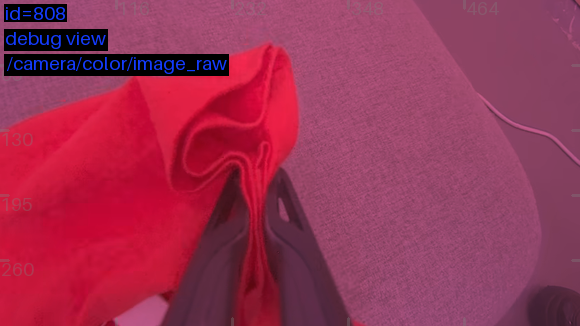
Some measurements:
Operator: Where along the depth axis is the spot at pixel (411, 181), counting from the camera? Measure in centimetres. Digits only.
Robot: 20.9
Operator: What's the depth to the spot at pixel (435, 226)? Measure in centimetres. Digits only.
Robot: 20.3
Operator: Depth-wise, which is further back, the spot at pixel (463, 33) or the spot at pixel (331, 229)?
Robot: spot at pixel (463, 33)
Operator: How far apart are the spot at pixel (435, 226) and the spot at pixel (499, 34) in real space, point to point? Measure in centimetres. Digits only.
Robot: 72.0
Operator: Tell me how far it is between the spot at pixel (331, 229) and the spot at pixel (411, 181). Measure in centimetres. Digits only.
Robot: 5.9
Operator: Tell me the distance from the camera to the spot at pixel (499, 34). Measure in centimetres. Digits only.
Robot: 74.8
